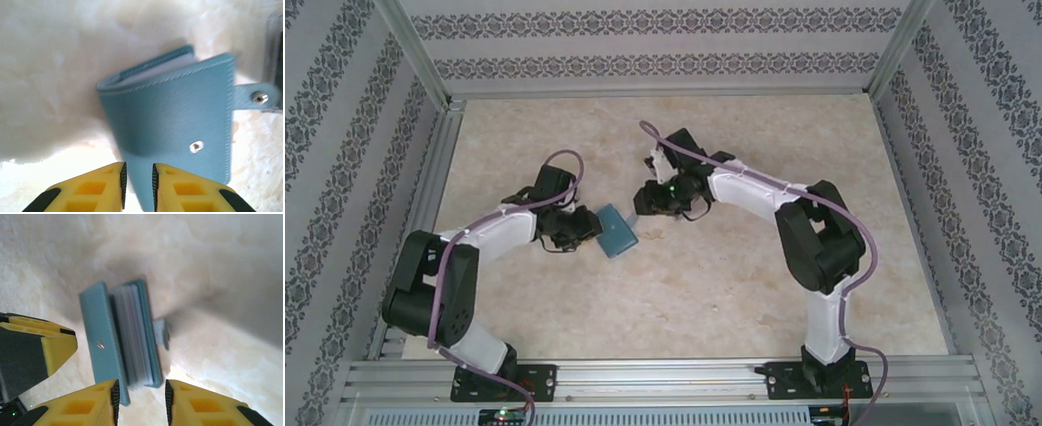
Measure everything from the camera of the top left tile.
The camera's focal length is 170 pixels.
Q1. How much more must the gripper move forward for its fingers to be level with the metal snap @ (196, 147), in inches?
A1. 0.6 inches

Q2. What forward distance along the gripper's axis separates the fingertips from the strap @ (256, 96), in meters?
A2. 0.048 meters

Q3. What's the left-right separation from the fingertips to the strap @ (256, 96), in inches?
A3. Right 3.4 inches

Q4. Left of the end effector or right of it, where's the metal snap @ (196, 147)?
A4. Right

